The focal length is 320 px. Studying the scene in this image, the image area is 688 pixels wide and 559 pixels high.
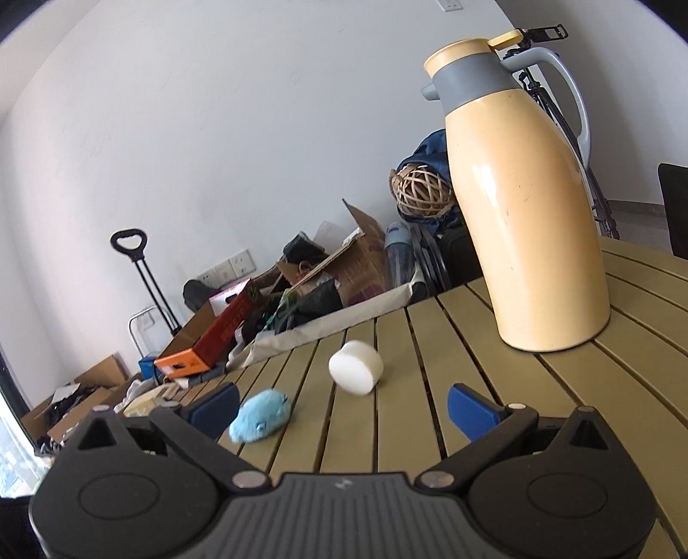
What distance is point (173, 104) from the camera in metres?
0.990

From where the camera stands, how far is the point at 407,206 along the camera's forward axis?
0.947 metres

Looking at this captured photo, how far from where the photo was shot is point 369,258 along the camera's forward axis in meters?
0.744

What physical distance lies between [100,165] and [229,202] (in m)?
0.774

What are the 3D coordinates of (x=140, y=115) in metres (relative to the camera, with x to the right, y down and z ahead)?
(-0.906, -0.860, 1.002)

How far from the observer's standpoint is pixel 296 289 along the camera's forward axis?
0.813 m

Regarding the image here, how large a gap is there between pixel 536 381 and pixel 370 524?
0.266m

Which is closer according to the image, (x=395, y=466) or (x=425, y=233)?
(x=395, y=466)

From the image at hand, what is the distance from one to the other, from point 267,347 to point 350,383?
1.199ft

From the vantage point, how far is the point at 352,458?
0.894ft

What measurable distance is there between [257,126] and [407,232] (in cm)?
73.5

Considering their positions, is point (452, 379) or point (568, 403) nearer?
point (568, 403)

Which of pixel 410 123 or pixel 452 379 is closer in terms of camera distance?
pixel 452 379

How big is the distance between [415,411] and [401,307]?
1.137ft

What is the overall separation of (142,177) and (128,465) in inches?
57.62

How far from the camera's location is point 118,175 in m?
1.088

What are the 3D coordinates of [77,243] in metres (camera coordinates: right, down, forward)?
(-1.391, -0.342, 1.195)

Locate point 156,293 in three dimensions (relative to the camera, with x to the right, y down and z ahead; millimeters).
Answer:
(-683, -58, 1010)

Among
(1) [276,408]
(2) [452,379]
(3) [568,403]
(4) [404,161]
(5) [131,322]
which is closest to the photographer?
(3) [568,403]

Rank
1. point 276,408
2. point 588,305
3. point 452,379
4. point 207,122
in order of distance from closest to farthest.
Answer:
point 588,305
point 452,379
point 276,408
point 207,122

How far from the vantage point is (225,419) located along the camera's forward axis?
4.47 inches

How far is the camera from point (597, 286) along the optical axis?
238mm

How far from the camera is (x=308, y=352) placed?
589 mm
